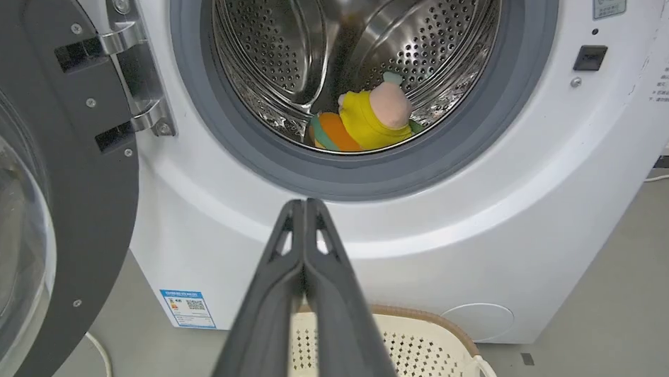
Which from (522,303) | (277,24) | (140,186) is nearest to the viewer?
(140,186)

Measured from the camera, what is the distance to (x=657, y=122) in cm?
32.2

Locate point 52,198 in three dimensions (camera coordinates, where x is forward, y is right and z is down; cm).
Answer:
(26.6, -23.4, 0.8)

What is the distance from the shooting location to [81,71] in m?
0.258

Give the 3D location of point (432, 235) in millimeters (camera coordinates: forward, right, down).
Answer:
(438, 121, 59)

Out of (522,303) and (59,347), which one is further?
(522,303)

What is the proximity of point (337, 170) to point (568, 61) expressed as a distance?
25.9 cm

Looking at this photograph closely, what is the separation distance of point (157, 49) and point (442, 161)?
310 millimetres

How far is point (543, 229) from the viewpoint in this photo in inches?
16.05

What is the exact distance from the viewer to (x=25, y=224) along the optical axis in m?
0.251

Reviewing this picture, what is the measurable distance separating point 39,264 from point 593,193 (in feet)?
1.686

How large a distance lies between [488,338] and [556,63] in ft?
1.423

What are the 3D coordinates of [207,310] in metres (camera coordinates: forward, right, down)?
(0.551, -0.211, 0.200)

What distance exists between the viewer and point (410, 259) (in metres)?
0.446

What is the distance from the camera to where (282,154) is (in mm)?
428

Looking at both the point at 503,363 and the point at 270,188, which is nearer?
the point at 270,188

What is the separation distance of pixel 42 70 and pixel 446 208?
40.9cm

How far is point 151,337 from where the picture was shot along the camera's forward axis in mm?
610

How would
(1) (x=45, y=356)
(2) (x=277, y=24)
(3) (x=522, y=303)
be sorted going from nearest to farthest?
(1) (x=45, y=356) → (3) (x=522, y=303) → (2) (x=277, y=24)

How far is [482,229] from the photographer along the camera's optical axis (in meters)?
0.412

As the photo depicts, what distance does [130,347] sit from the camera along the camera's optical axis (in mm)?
596

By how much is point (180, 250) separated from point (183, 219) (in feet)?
0.207

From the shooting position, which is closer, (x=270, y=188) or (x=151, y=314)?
(x=270, y=188)
